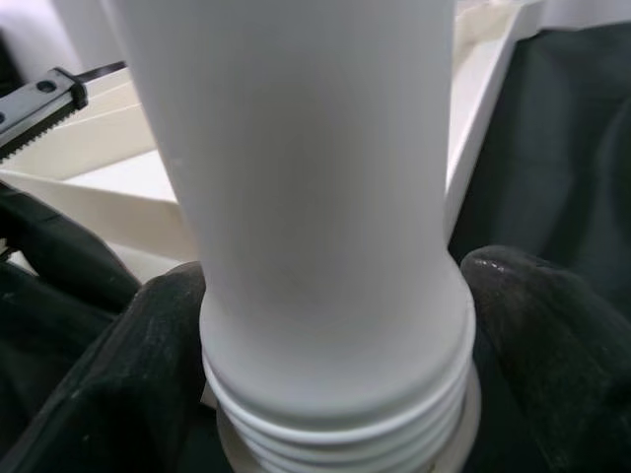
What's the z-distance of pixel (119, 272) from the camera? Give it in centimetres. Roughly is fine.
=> approx. 14 cm
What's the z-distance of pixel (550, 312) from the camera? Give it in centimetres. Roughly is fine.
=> approx. 6 cm
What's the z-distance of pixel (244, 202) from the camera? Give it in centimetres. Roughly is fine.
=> approx. 5 cm
